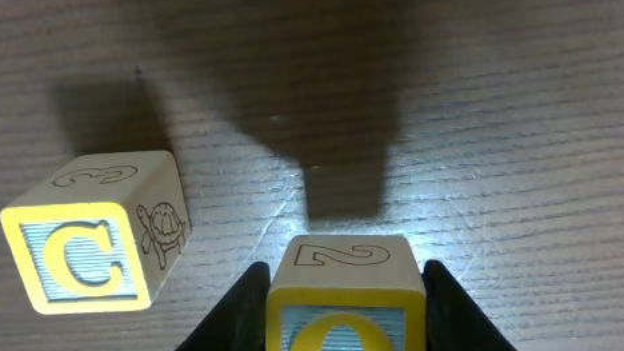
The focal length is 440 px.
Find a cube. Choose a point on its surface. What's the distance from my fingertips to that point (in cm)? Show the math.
Where the fingertips would meet: pixel (332, 289), depth ≈ 9.5 cm
Cube: pixel (98, 226), depth ≈ 9.6 cm
Ahead = object depth - fingertip depth = 9.6 - 9.5 = 0.1 cm
Right of the fingertips ≈ -5.2 cm
Down from the fingertips ≈ -1.4 cm
Straight-line distance = √(ahead² + right² + down²) = √(0.1² + (-5.2)² + (-1.4)²) = 5.4 cm
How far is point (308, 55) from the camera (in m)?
0.11
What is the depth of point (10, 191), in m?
0.13
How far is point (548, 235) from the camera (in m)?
0.13
